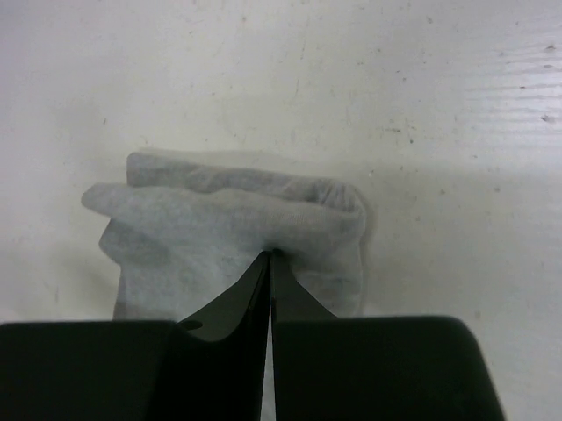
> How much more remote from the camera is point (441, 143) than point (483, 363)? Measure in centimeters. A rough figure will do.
Approximately 10 centimeters.
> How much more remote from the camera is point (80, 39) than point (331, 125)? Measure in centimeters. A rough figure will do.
Approximately 11 centimeters.
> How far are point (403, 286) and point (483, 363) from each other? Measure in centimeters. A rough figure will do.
Approximately 12 centimeters.
